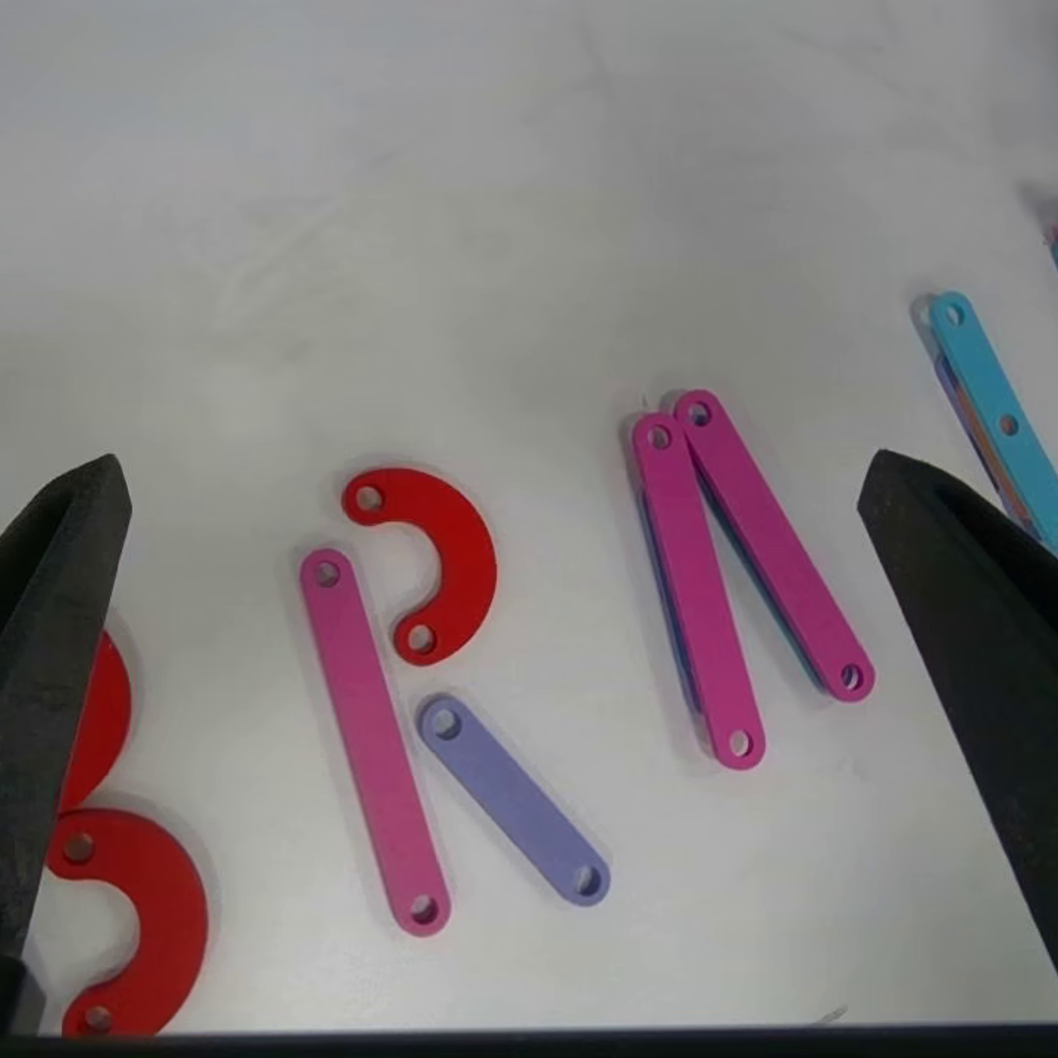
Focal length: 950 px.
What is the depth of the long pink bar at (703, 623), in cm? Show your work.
Physical size ≈ 12.9 cm
Endpoints: (650, 415), (741, 768)
Apparent size = √((741 − 650)² + (768 − 415)²) = 365 px
Depth = focal length × physical size ÷ apparent size = 950 × 12.9 ÷ 365 = 33.6 cm
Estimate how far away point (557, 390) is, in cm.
35.1
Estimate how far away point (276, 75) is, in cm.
34.9
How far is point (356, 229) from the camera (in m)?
0.344
